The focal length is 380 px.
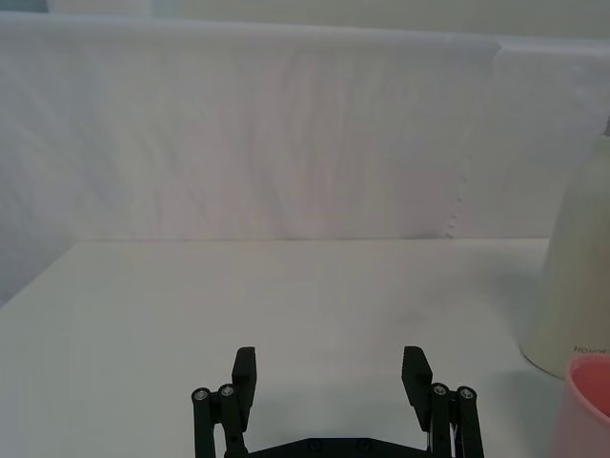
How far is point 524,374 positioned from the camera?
1.173ft

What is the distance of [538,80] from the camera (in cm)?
52.5

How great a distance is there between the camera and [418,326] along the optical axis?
1.359 feet

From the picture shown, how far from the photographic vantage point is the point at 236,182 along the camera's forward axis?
0.560m

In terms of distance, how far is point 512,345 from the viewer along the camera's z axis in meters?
0.394

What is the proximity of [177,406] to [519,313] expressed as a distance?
0.387 meters

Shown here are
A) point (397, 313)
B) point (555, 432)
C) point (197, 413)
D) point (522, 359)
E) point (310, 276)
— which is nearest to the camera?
point (197, 413)

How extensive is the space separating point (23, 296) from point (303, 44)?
457 millimetres

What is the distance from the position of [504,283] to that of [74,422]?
0.504m

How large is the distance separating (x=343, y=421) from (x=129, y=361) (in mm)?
206

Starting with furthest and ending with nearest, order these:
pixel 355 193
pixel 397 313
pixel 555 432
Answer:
pixel 355 193
pixel 397 313
pixel 555 432

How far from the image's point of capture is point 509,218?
623 mm

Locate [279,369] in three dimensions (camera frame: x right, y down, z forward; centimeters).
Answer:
(-2.7, 13.1, 35.1)

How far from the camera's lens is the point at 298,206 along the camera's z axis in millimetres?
585

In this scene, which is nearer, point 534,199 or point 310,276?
point 310,276

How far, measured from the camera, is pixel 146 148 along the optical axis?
0.526 meters

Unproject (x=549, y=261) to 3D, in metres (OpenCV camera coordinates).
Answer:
(0.225, 0.031, 0.350)

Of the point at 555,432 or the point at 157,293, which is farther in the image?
the point at 157,293

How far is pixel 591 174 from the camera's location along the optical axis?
1.001 ft

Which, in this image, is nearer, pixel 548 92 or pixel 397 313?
pixel 397 313

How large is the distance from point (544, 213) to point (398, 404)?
0.471 metres

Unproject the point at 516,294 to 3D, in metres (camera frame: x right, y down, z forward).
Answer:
(0.268, 0.084, 0.484)

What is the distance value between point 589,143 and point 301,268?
0.479 meters
